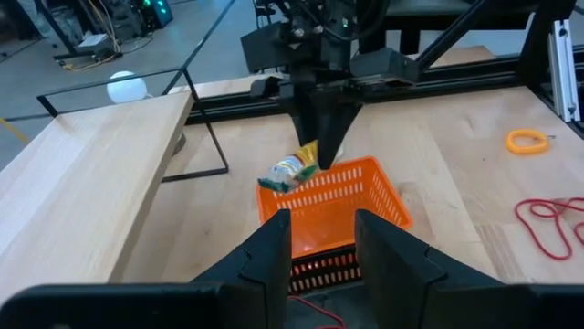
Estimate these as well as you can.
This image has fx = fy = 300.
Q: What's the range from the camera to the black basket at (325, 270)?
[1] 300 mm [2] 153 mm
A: 1
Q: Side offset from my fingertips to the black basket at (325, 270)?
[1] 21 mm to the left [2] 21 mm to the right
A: 2
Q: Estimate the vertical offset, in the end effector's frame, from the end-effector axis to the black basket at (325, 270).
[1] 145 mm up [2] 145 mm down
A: 2
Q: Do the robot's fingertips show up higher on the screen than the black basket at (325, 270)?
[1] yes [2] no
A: 1
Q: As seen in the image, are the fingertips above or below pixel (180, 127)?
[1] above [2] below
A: 2
